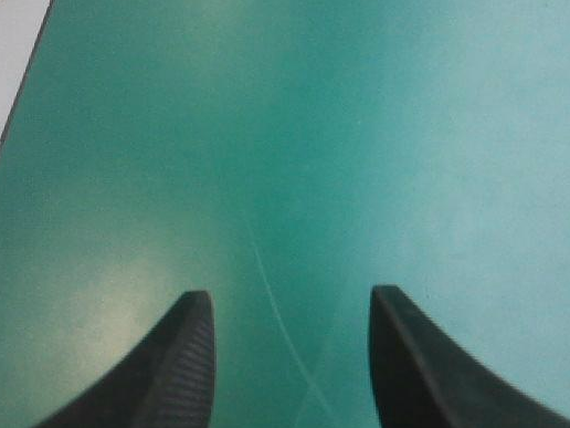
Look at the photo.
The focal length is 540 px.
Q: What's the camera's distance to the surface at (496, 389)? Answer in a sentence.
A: The picture puts the surface at (496, 389) at a depth of 7.8 centimeters.
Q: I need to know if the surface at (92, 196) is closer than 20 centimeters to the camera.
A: no
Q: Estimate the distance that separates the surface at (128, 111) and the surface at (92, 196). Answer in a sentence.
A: The straight-line distance between the surface at (128, 111) and the surface at (92, 196) is 4.9 centimeters.
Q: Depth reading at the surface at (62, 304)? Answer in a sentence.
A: The distance from the camera to the surface at (62, 304) is 27.9 centimeters.
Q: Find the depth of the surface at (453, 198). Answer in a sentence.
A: The surface at (453, 198) is at a depth of 26.7 centimeters.
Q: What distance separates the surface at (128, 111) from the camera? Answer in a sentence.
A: Seen from the camera, the surface at (128, 111) lies at a depth of 29.2 centimeters.
